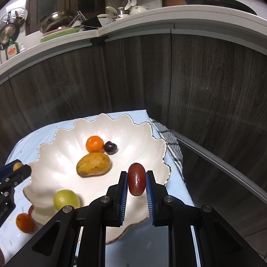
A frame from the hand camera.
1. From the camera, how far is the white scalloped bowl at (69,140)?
291 mm
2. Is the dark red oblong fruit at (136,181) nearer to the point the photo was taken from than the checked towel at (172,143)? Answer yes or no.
Yes
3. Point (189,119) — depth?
340 mm
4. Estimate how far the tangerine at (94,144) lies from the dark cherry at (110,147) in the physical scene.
38 mm
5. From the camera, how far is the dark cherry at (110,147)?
277 mm
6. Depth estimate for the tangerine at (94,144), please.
270 mm
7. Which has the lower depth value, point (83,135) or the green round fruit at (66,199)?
The green round fruit at (66,199)
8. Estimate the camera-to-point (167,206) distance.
67 mm
